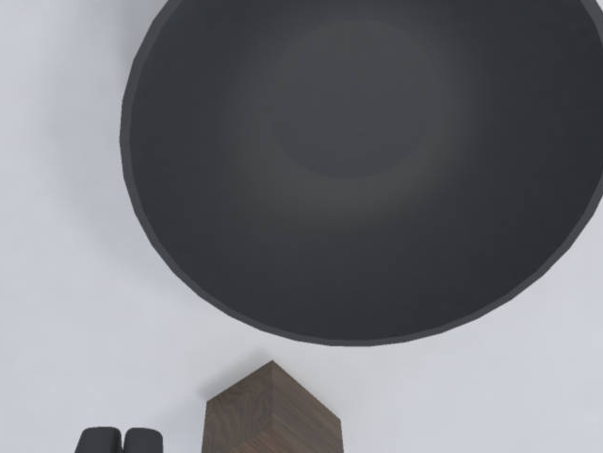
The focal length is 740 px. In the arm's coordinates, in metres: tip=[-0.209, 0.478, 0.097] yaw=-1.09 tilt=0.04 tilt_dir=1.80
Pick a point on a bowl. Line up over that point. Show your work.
Bowl: pixel (368, 156)
Spot straight below the gripper: (194, 133)
Gap right in the image ~ 0.061 m
Gap up in the image ~ -0.011 m
Image right, in the arm's axes = (cos(yaw), sin(yaw)) = (cos(-1.09), sin(-1.09)) = (0.462, -0.887)
Image up, in the arm's axes = (-sin(yaw), cos(yaw)) = (0.887, 0.462)
Move = gap right * image right + gap up * image up = 0.061 * (0.462, -0.887) + (-0.011) * (0.887, 0.462) = (0.018, -0.059) m
Goal = tip + move = (-0.209, 0.478) + (0.018, -0.059) = (-0.191, 0.419) m
Distance to move = sqrt(0.018**2 + (-0.059)**2) = 0.062 m
Lined up to begin with (within 0.02 m)? 0.062 >= 0.02, so no
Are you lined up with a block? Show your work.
Block: pixel (269, 417)
Spot straight below the gripper: (194, 133)
Gap right in the image ~ 0.032 m
Gap up in the image ~ -0.115 m
Image right, in the arm's axes = (cos(yaw), sin(yaw)) = (cos(-1.09), sin(-1.09)) = (0.462, -0.887)
Image up, in the arm's axes = (-sin(yaw), cos(yaw)) = (0.887, 0.462)
Move = gap right * image right + gap up * image up = 0.032 * (0.462, -0.887) + (-0.115) * (0.887, 0.462) = (-0.087, -0.082) m
Goal = tip + move = (-0.209, 0.478) + (-0.087, -0.082) = (-0.296, 0.396) m
Distance to move = sqrt((-0.087)**2 + (-0.082)**2) = 0.120 m
Lined up (within 0.02 m)? 0.120 >= 0.02, so no
